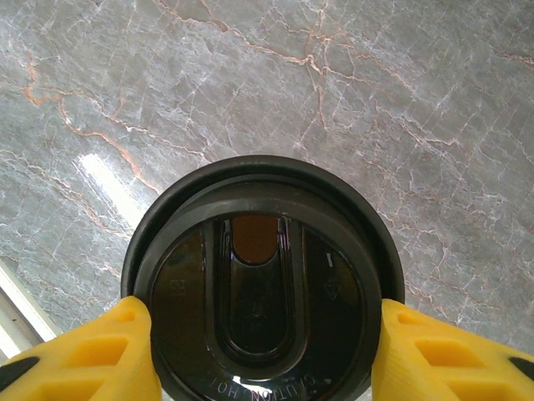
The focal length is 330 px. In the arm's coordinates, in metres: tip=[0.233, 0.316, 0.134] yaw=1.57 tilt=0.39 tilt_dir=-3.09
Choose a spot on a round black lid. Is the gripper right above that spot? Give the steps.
Round black lid: at (259, 285)
Going straight down, the gripper lands at: (272, 311)
Error right in the picture ≈ -0.004 m
Error up in the picture ≈ 0.007 m
Picture right, in the arm's axes = (cos(yaw), sin(yaw)) = (cos(1.57), sin(1.57)) = (0.001, 1.000)
Picture up, in the arm's axes = (-sin(yaw), cos(yaw)) = (-1.000, 0.001)
Move = error right * picture right + error up * picture up = -0.004 * (0.001, 1.000) + 0.007 * (-1.000, 0.001) = (-0.007, -0.004) m
New position = tip + move = (0.233, 0.316) + (-0.007, -0.004) = (0.226, 0.312) m
Length of the move = sqrt((-0.007)^2 + (-0.004)^2) = 0.008 m
Lined up (within 0.02 m)? 0.008 < 0.02, so yes
